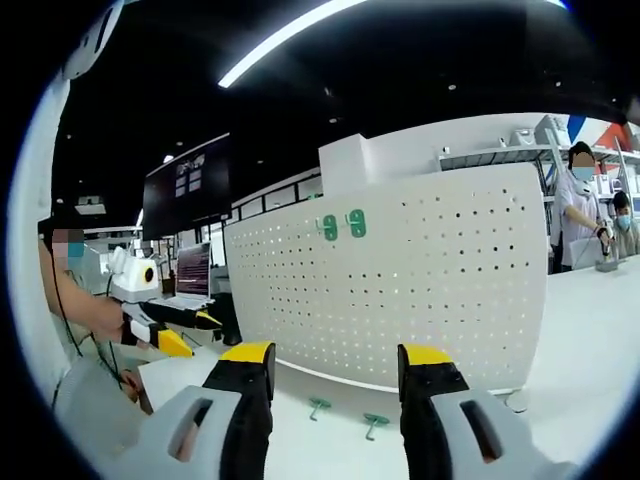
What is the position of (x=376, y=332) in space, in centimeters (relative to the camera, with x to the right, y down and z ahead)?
(7.5, 14.6, 33.1)

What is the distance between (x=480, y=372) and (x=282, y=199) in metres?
4.536

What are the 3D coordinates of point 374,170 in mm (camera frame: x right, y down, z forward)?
(607, -1079, 2856)

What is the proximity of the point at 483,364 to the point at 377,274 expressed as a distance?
9.48 inches

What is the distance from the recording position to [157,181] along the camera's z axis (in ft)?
2.387

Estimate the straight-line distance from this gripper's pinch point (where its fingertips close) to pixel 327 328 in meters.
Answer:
0.278

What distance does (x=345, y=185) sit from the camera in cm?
288.3

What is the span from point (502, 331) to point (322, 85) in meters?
2.604

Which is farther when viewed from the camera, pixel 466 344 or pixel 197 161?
pixel 197 161

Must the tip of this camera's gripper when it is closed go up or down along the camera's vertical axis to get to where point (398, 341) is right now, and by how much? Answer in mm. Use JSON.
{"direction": "down", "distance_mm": 102}

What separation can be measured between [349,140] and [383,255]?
2933 mm

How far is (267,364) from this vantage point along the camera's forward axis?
0.080 m

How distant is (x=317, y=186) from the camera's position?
3.899 meters

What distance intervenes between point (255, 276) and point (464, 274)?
44.1cm

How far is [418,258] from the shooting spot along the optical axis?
289 millimetres

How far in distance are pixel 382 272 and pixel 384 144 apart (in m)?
2.953

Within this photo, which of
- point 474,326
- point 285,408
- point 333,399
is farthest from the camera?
point 333,399

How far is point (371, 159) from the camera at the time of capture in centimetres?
285.5

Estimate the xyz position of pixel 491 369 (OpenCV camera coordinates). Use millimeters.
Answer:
(257, 199, 224)

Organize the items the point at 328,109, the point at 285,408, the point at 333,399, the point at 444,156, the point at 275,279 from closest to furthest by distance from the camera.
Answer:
the point at 285,408
the point at 333,399
the point at 275,279
the point at 444,156
the point at 328,109

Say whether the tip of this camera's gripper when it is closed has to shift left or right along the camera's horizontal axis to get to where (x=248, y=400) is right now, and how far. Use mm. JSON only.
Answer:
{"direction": "left", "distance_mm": 39}

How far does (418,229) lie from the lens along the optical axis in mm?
286

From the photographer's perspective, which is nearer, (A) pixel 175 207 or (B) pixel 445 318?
(B) pixel 445 318

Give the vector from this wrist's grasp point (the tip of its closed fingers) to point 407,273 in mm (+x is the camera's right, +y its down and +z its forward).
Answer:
(101, -14, 172)

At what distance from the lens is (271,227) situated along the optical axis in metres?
0.444

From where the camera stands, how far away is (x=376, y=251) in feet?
1.062

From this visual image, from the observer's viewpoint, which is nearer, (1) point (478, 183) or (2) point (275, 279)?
(1) point (478, 183)
